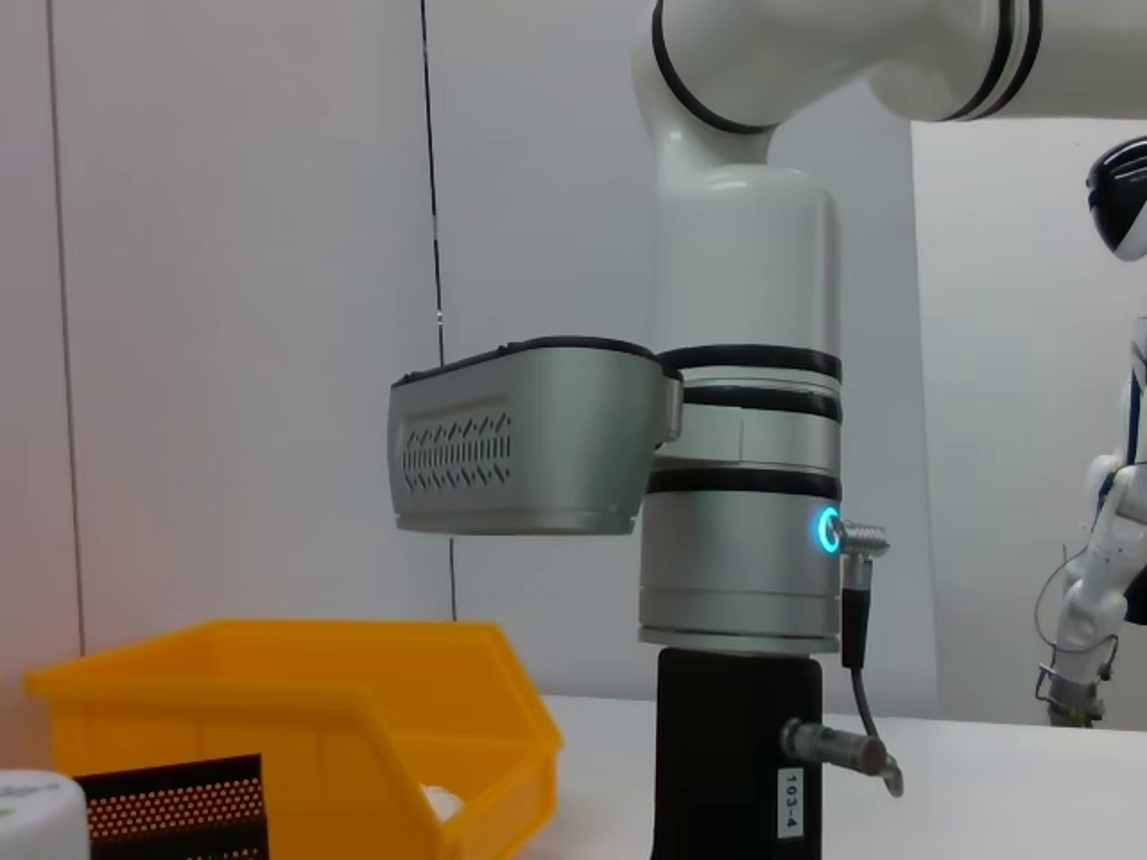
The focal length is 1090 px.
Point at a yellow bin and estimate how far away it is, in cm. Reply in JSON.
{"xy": [361, 715], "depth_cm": 45.2}
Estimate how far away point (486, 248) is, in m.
0.949
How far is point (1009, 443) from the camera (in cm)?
230.9
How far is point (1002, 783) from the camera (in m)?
0.647
